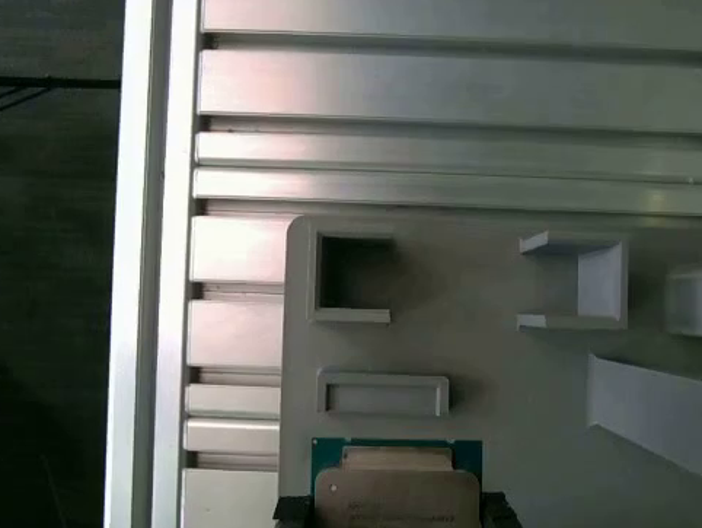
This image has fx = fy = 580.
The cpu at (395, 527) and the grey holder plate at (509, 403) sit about 13.2 cm from each other.
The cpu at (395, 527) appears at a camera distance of 14.4 cm.
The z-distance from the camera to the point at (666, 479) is 25.8 cm.
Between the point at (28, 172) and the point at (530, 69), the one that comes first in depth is the point at (530, 69).
